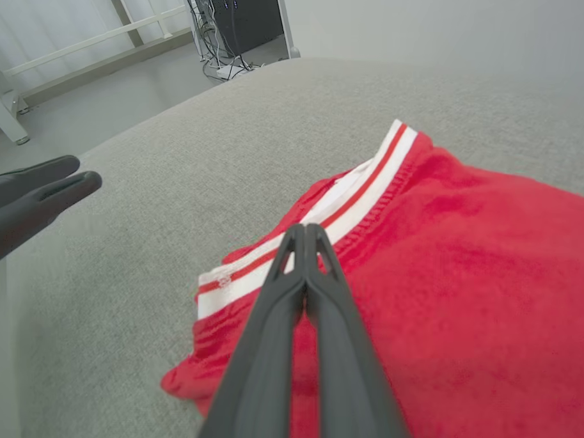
**What's the camera's distance to the surface at <580, 114>?**
approximately 0.235 m

**From the viewpoint of this shot, is the surface at <113, 194> under 0.5 m away?**
yes

**What's the camera's distance to the surface at <66, 265>?**
approximately 0.213 m

**does the surface at <561, 103> sit closer to the lens than the surface at <481, 22> does**
yes

**Could you estimate how far the surface at <352, 160> is from the camera?**
approximately 0.228 m

**Less than 0.4 m between the lens and the surface at <575, 154>?**
yes

**how far is the surface at <66, 265> from the surface at <580, 114> in real life**
approximately 0.402 m

